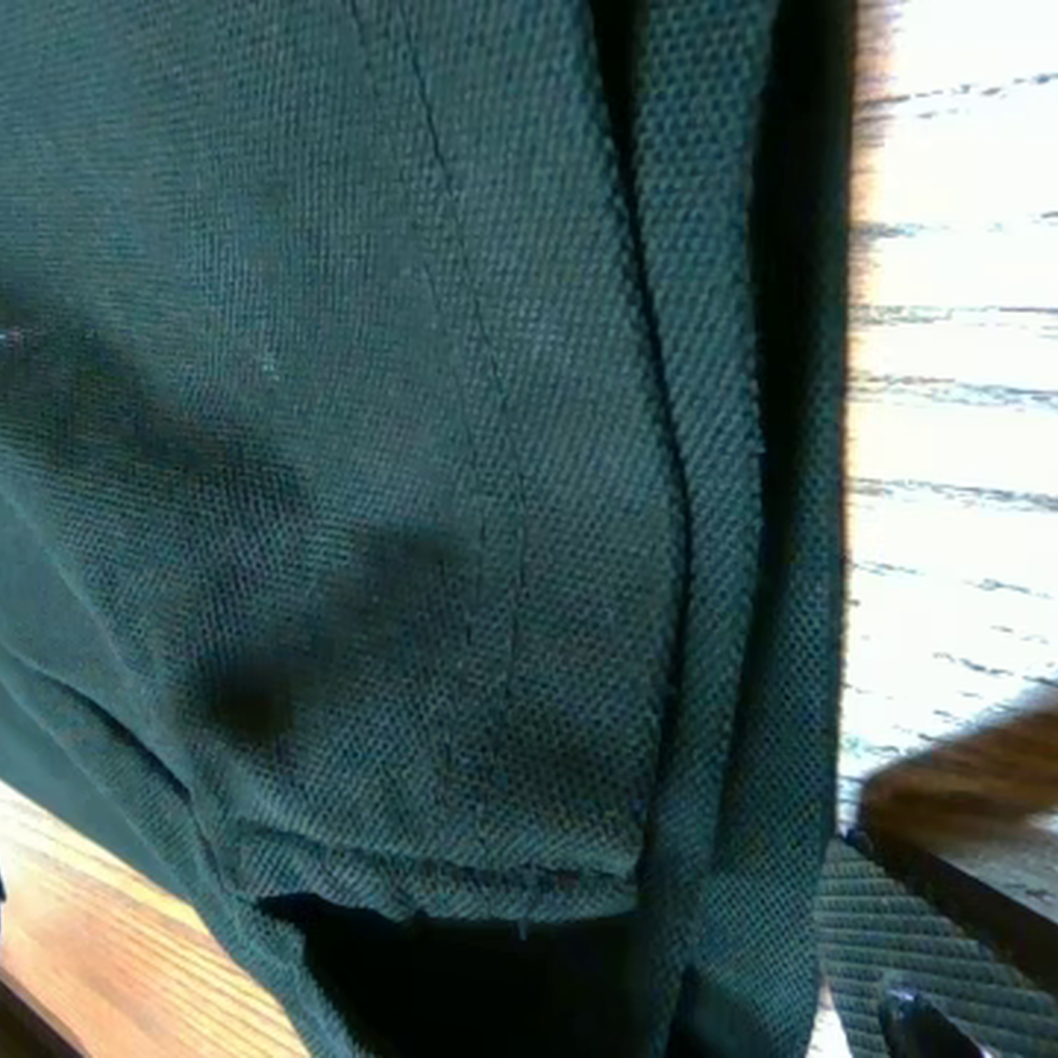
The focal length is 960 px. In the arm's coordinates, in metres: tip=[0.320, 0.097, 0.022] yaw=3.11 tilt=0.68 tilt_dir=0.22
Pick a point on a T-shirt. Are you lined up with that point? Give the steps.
T-shirt: at (201, 357)
Spot straight below the gripper: (404, 875)
Offset right in the image ≈ -0.044 m
Offset up in the image ≈ 0.037 m
Image right, in the arm's axes = (cos(yaw), sin(yaw)) = (cos(3.11), sin(3.11)) = (-1.000, 0.032)
Image up, in the arm's axes = (-sin(yaw), cos(yaw)) = (-0.032, -1.000)
Move = offset right * image right + offset up * image up = -0.044 * (-1.000, 0.032) + 0.037 * (-0.032, -1.000) = (0.043, -0.038) m
New position = tip + move = (0.320, 0.097) + (0.043, -0.038) = (0.363, 0.059) m
Distance to move = sqrt(0.043^2 + (-0.038)^2) = 0.057 m
Lined up (within 0.02 m)? 0.057 >= 0.02, so no
